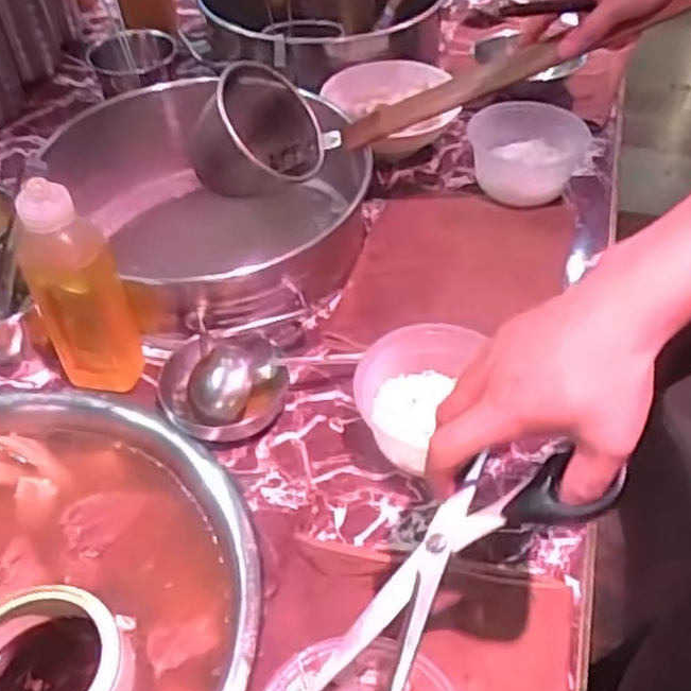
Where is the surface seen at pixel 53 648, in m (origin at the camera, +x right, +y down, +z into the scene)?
(-0.224, 0.232, 0.599)

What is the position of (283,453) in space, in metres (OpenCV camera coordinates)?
(-0.055, 0.096, 0.692)

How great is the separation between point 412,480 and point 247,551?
5.93 inches

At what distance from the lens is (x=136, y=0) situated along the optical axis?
1.237 meters

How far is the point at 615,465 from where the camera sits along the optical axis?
404 mm

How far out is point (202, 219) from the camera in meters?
0.975

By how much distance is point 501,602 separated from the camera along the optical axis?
1.917 ft

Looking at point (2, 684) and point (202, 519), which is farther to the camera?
point (202, 519)

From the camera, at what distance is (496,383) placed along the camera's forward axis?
42.5 centimetres

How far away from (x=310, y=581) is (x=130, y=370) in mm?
284

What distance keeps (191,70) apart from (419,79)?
358 mm

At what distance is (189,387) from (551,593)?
1.145 ft

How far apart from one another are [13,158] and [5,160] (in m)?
0.010

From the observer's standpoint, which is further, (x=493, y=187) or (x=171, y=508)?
(x=493, y=187)

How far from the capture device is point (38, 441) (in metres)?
0.735

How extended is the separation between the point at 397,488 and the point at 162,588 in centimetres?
20.9

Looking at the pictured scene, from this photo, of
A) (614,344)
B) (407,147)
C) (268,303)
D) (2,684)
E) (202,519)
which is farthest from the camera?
(407,147)

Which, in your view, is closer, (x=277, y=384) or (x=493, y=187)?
(x=277, y=384)

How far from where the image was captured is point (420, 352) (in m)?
0.699

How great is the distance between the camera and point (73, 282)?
66.6cm

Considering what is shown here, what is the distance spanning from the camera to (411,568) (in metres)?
0.462

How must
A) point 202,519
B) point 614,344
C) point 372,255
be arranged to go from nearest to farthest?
point 614,344
point 202,519
point 372,255

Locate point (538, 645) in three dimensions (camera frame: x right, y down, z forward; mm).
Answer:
(141, 219, 567)
